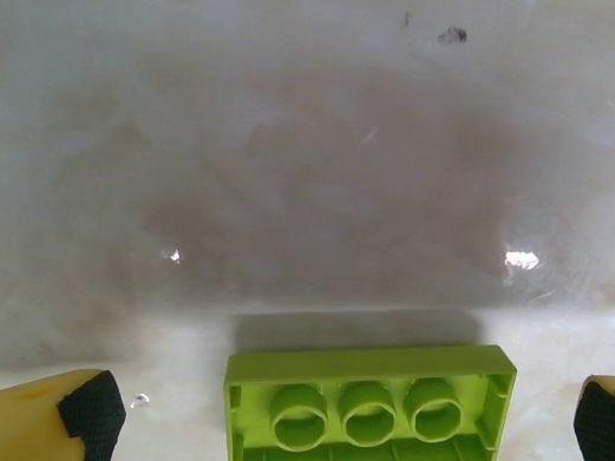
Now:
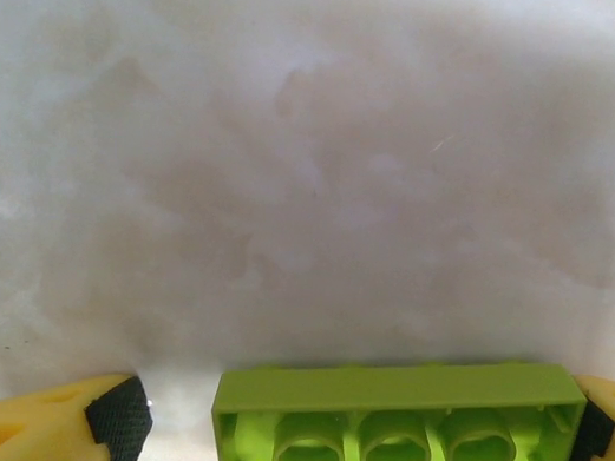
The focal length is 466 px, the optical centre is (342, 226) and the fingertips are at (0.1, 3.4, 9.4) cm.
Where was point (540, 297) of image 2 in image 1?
[462, 289]
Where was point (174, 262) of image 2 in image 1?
[167, 278]
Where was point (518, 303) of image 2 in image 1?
[446, 295]
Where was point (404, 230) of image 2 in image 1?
[352, 242]
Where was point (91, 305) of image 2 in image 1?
[96, 318]
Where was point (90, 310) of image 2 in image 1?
[95, 322]
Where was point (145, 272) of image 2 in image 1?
[143, 287]
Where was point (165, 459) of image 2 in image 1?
[161, 448]
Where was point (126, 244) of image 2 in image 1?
[127, 265]
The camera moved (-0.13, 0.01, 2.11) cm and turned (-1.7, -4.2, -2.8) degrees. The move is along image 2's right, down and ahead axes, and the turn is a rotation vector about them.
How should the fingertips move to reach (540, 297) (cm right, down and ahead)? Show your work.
In image 1: (462, 289)
Lens distortion: small
Without the rotation = (462, 289) rotated by (1.7, 4.2, 2.8) degrees = (496, 283)
Parallax in x = 496 − 540 = -44 px
Pixels from centre = 496 − 342 = 154 px
Depth = (focal length × move right − pixels from centre × move ahead) / parallax = (466 × (-0.13) − 154 × 2.11) / (-44) = (-60.58 − 324.94) / (-44) = -385.52 / (-44) = 8.8 cm
Right of the camera = (x − centre x) × depth / focal length = (540 − 342) × 8.8 / 466 = 3.7 cm
Down from the camera = (y − centre y) × depth / focal length = (297 − 226) × 8.8 / 466 = 1.3 cm
Offset = (right, down, depth) − fingertips = (3.7, 1.3, 8.8) − (0.1, 3.4, 9.4) = (3.6, -2.1, -0.6) cm
Would the fingertips close on that exact spot? no
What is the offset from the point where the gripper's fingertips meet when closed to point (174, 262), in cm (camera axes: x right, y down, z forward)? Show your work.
In image 1: (167, 278)
Lens distortion: small
Without the rotation = (167, 278) rotated by (1.7, 4.2, 2.8) degrees = (203, 255)
Parallax in x = 203 − 174 = 29 px
Pixels from centre = 203 − 342 = -139 px
Depth = (focal length × move right − pixels from centre × move ahead) / parallax = (466 × (-0.13) − (-139) × 2.11) / 29 = (-60.58 − (-293.29)) / 29 = 232.71 / 29 = 8.0 cm
Right of the camera = (x − centre x) × depth / focal length = (174 − 342) × 8.0 / 466 = -2.9 cm
Down from the camera = (y − centre y) × depth / focal length = (262 − 226) × 8.0 / 466 = 0.6 cm
Offset = (right, down, depth) − fingertips = (-2.9, 0.6, 8.0) − (0.1, 3.4, 9.4) = (-3.0, -2.8, -1.4) cm
Would the fingertips close on that exact spot? no
